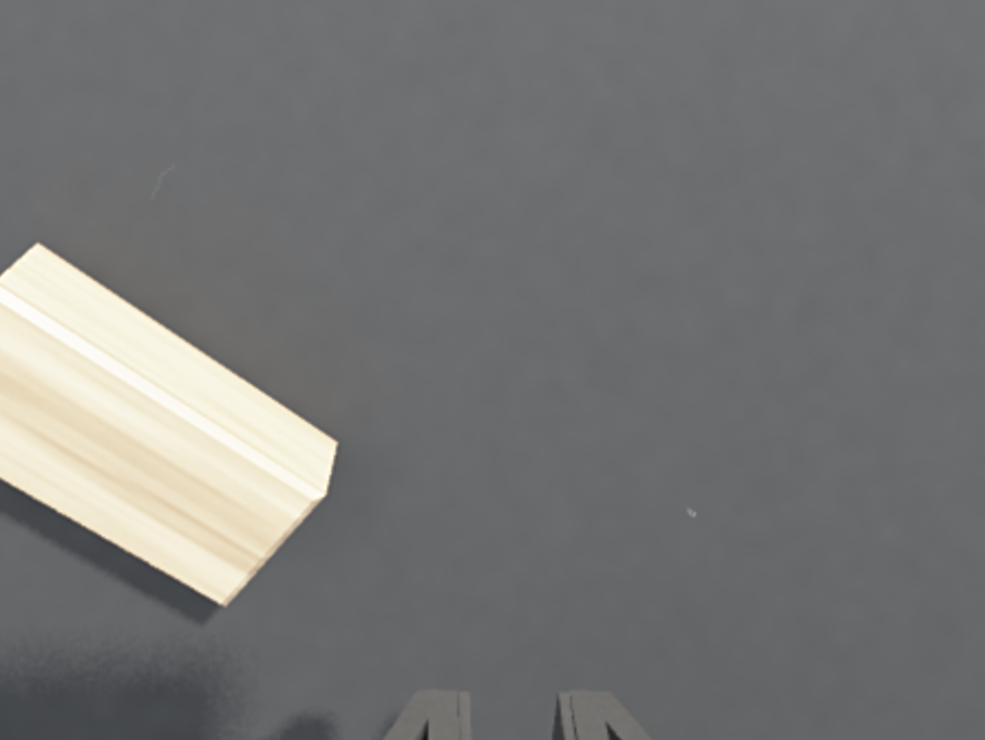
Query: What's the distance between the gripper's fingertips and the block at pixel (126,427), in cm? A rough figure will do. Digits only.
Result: 6
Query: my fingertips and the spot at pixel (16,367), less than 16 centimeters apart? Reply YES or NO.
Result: YES
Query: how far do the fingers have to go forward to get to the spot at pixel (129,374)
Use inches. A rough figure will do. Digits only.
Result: 1
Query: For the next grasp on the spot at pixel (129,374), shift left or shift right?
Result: left
